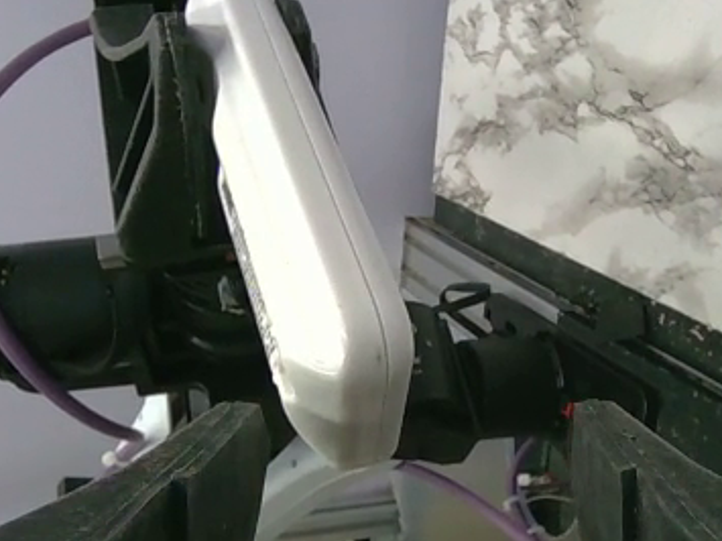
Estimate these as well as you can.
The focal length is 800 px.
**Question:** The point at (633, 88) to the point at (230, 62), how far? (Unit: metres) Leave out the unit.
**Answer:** 0.300

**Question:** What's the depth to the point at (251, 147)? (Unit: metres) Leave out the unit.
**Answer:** 0.172

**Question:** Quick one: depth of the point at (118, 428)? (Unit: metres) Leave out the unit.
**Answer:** 0.386

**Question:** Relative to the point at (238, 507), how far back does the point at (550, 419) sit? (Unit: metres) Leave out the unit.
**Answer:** 0.338

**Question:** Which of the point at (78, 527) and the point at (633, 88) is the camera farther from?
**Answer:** point at (633, 88)

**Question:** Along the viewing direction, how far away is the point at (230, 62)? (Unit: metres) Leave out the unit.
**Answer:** 0.186

